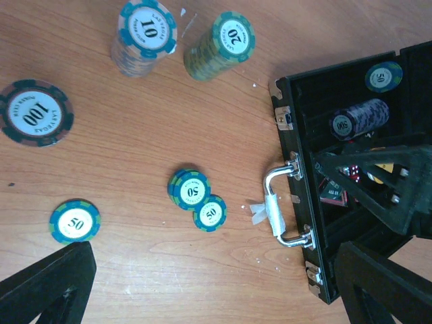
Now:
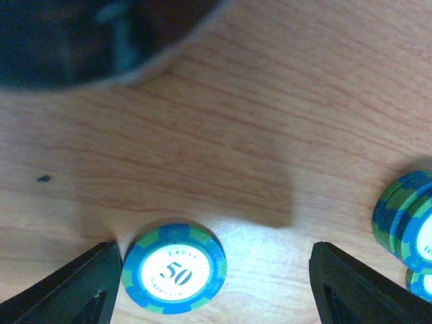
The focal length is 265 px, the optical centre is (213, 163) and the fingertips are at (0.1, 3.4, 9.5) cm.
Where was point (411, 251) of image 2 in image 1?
[179, 200]
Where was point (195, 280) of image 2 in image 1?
[85, 226]
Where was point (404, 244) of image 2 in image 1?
[175, 197]
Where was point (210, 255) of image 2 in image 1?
[91, 213]
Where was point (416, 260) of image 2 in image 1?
[184, 204]
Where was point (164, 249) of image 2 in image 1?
[69, 212]
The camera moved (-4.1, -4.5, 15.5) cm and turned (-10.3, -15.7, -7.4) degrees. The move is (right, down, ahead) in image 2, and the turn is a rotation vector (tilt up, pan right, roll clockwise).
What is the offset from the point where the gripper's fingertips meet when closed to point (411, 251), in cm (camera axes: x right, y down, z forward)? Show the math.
In image 1: (179, 200)
Lens distortion: small
Without the rotation = (179, 200) rotated by (10.3, 15.7, 7.4) degrees = (251, 152)
Parallax in x = 251 - 411 = -160 px
Pixels from centre = 251 - 213 = 38 px
Depth = (focal length × move right - pixels from centre × move ahead) / parallax = (265 × (-4.1) - 38 × 15.5) / (-160) = (-1086.5 - 589) / (-160) = -1675.5 / (-160) = 10.5 cm
Right of the camera ≈ 8.0 cm
Down from the camera ≈ 3.5 cm
From the fingertips = (right, down, depth) - fingertips = (8.0, 3.5, 10.5) - (0.1, 3.4, 9.5) = (7.9, 0.1, 1.0) cm
Is that point where the fingertips would close? no
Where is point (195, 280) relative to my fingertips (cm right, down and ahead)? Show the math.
In image 1: (85, 226)
Lens distortion: small
Without the rotation = (85, 226) rotated by (10.3, 15.7, 7.4) degrees = (164, 163)
Parallax in y = 163 - 280 = -117 px
Pixels from centre = 163 - 163 = 0 px
Depth = (focal length × move down - pixels from centre × move ahead) / parallax = (265 × (-4.5) - 0 × 15.5) / (-117) = (-1192.5 - 0) / (-117) = -1192.5 / (-117) = 10.2 cm
Right of the camera = (x - centre x) × depth / focal length = (195 - 213) × 10.2 / 265 = -0.7 cm
Down from the camera = (y - centre y) × depth / focal length = (280 - 163) × 10.2 / 265 = 4.5 cm
From the fingertips = (right, down, depth) - fingertips = (-0.7, 4.5, 10.2) - (0.1, 3.4, 9.5) = (-0.8, 1.1, 0.7) cm
Is that point where the fingertips would close? maybe
